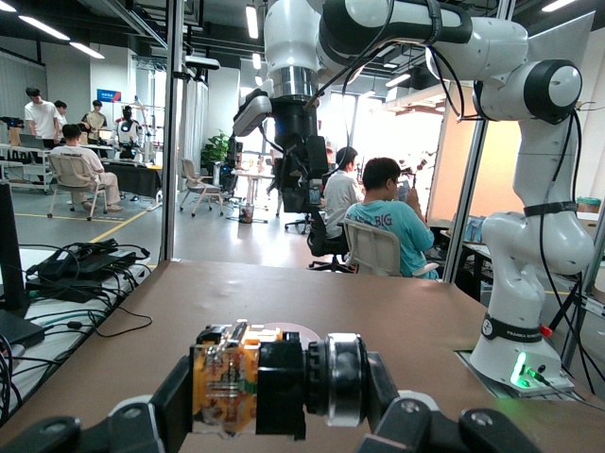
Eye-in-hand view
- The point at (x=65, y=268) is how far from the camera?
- That's 1198 mm.
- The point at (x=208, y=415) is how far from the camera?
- That's 129 mm.
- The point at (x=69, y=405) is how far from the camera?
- That's 670 mm.
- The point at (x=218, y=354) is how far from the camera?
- That's 133 mm.
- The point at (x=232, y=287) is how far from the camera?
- That's 1320 mm.
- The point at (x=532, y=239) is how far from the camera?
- That's 804 mm.
